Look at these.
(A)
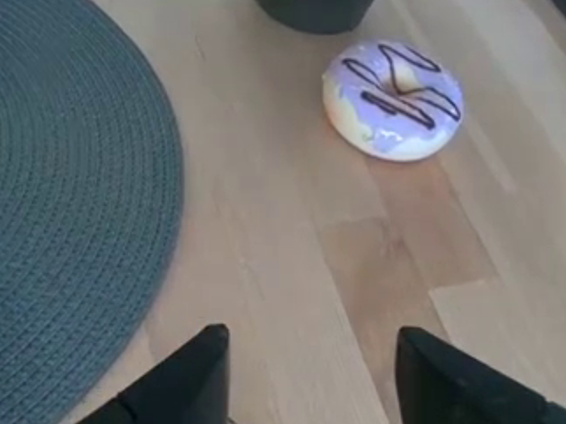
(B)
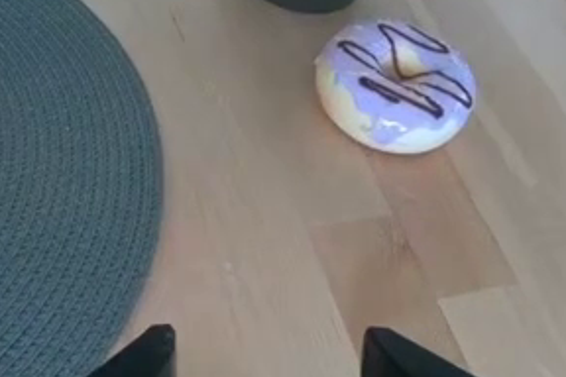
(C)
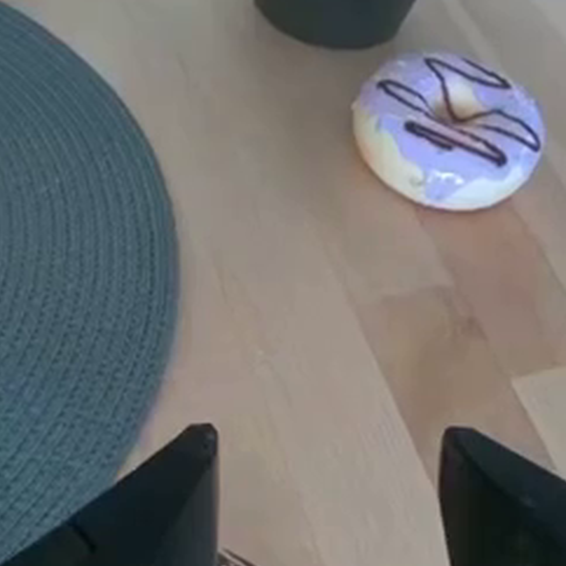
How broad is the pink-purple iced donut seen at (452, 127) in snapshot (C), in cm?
Something like 8.1 cm.
